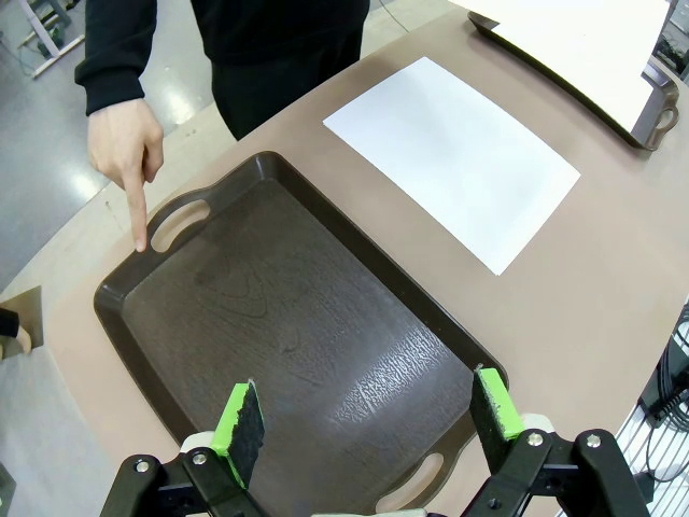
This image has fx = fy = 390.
* **relative depth the point at (x=673, y=318) wrt the point at (x=546, y=487):** 0.301 m.
* **camera range to the point at (x=88, y=478):** 1.105 m.
* **the point at (x=519, y=355) range from camera:** 0.384 m.
* **the point at (x=371, y=127) range from camera:** 0.494 m.
* **distance the point at (x=342, y=415) to the point at (x=425, y=281):** 0.167 m.
